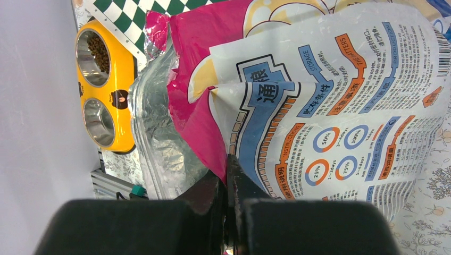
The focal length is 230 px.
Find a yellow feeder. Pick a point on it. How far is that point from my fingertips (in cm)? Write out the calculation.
Where the fingertips would meet: at (226, 158), depth ≈ 14.9 cm
Yellow feeder: at (103, 86), depth ≈ 57.3 cm
Forward = object depth - fingertip depth = 57.3 - 14.9 = 42.4 cm
Right of the fingertips ≈ -31.0 cm
Down from the fingertips ≈ -12.8 cm
Total distance = √(forward² + right² + down²) = √(42.4² + (-31.0)² + (-12.8)²) = 54.1 cm
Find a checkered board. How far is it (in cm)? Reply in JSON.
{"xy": [119, 14], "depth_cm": 53.6}
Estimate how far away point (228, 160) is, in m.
0.13
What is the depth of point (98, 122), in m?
0.68
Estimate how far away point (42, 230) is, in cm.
71.4
